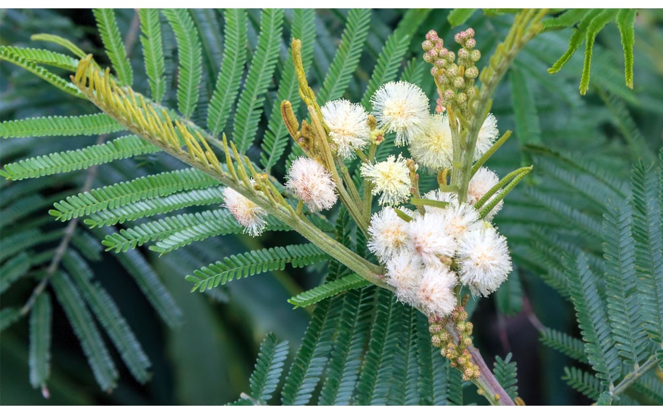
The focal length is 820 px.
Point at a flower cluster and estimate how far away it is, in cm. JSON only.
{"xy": [440, 254], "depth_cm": 15.4}
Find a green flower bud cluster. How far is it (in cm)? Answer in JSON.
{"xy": [453, 69], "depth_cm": 15.5}
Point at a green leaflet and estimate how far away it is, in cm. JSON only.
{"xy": [254, 264], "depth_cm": 16.9}
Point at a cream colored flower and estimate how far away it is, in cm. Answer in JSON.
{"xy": [483, 260], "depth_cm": 15.2}
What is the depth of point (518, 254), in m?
0.23
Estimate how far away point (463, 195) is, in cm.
16.0
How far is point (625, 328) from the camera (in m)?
0.17
